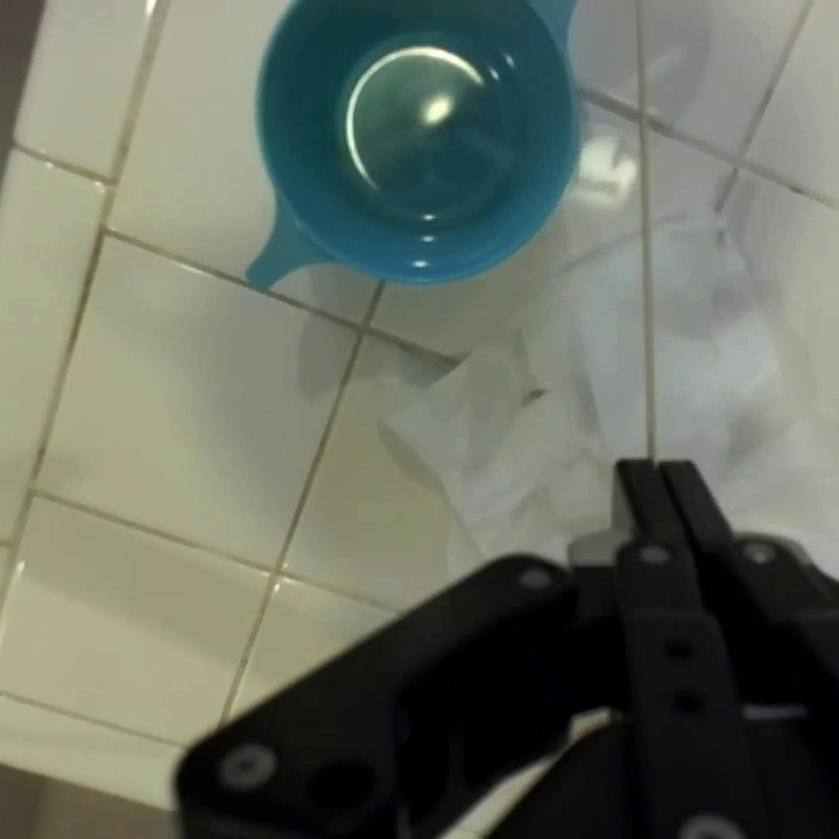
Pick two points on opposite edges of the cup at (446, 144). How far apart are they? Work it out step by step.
Real size ≈ 9.6 cm
Edge pixels: (259, 144), (579, 144)
Size in the image = 579 - 259 = 320 px
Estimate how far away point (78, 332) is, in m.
0.329
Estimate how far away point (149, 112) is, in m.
0.309
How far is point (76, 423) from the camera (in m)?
0.339
